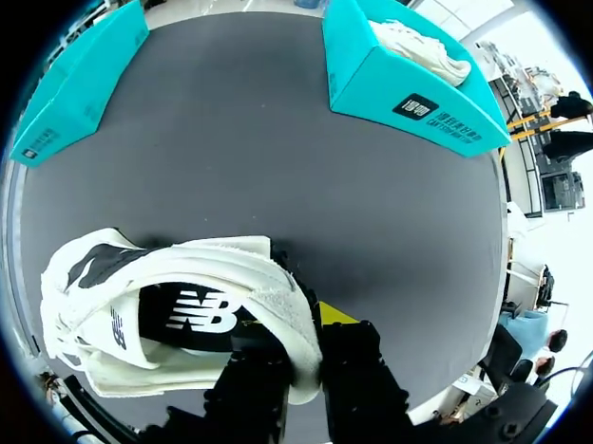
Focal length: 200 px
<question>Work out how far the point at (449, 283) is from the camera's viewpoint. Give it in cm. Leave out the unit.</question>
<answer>29.3</answer>
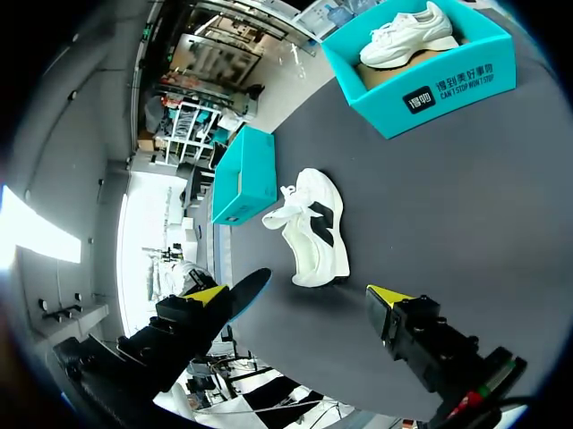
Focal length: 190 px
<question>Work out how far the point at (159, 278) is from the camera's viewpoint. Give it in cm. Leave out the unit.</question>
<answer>194.6</answer>
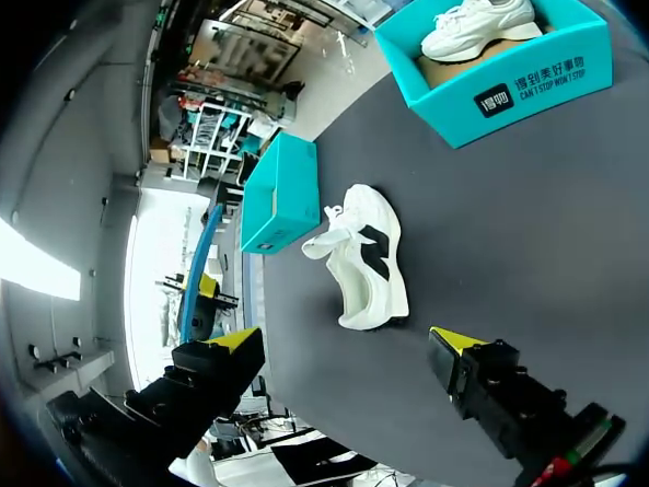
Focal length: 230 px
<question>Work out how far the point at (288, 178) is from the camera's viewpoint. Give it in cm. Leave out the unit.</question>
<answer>62.7</answer>
